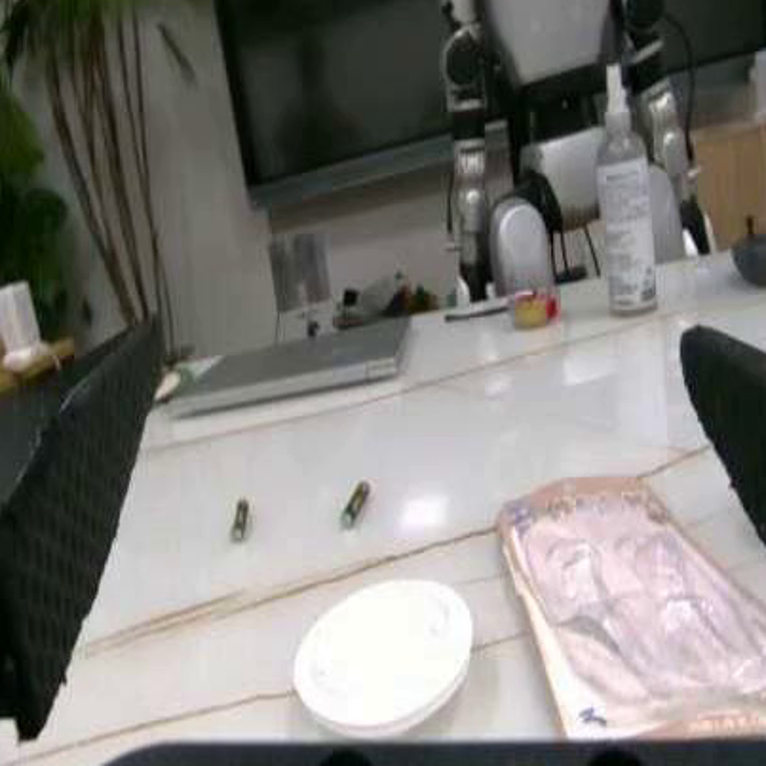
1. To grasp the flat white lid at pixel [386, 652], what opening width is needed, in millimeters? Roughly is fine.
96 mm
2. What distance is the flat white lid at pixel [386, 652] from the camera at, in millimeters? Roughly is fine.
340 mm
